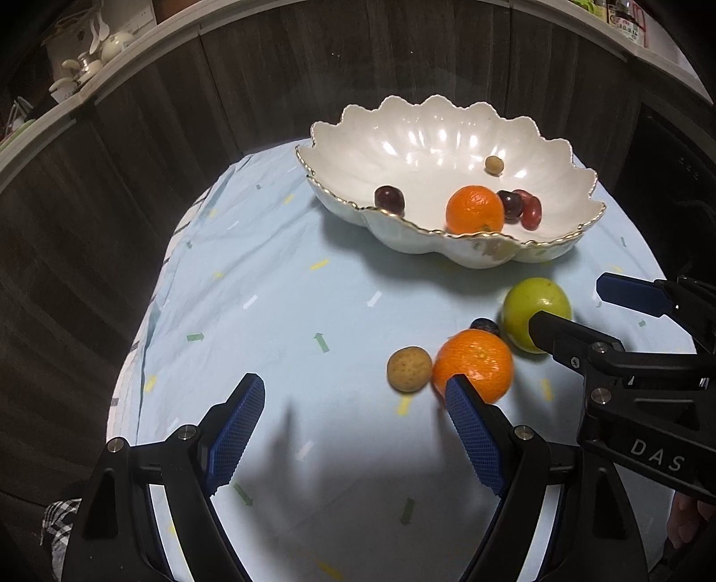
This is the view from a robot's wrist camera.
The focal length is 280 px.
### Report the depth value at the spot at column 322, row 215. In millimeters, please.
approximately 250 millimeters

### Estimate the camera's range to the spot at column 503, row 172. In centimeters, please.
approximately 26.4 centimeters

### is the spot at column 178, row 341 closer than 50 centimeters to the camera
yep

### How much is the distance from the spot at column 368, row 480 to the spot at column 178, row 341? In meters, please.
approximately 0.173 meters

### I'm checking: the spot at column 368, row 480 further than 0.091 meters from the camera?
yep

